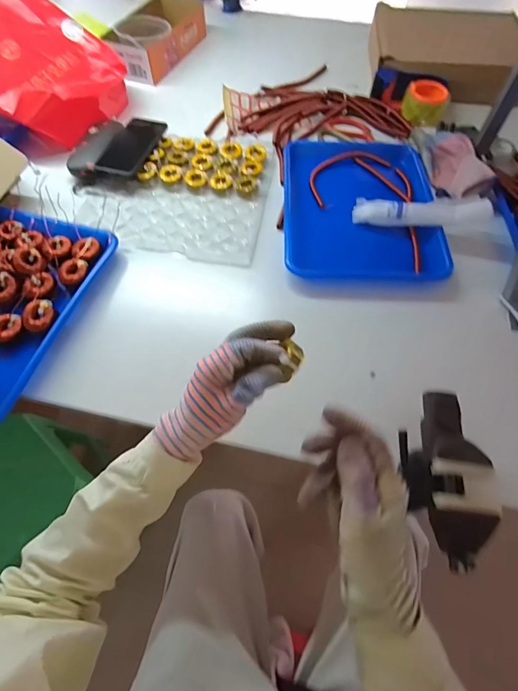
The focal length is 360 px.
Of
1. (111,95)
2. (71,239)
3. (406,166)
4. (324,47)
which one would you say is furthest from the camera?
(324,47)

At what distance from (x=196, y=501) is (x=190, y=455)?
0.32 metres

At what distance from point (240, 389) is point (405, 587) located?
198 millimetres

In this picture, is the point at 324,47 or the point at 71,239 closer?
the point at 71,239

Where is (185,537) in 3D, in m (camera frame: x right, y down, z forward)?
(-0.116, 0.304, 0.578)

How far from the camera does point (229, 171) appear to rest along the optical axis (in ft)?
2.15

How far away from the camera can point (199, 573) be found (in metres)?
0.55

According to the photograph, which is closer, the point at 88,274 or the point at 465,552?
the point at 465,552

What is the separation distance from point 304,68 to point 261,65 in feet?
0.36

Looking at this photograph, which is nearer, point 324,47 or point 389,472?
point 389,472

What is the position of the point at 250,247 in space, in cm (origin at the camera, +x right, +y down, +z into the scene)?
(-1.3, -15.6, 58.2)

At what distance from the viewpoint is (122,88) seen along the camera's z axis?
2.469ft

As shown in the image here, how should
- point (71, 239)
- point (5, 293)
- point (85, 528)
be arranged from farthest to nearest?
point (71, 239), point (5, 293), point (85, 528)

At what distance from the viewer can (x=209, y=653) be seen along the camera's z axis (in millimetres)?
509

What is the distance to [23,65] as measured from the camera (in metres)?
0.70

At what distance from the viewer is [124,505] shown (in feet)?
1.06

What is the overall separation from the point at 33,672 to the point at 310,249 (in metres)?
0.54

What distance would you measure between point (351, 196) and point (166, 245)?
1.080 feet

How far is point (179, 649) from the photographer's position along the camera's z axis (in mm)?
514

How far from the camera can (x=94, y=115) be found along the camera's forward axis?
0.70 m

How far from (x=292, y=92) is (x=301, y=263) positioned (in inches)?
19.40

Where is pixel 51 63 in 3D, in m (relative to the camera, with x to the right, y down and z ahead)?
(-0.409, -0.554, 0.717)

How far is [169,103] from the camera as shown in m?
0.79
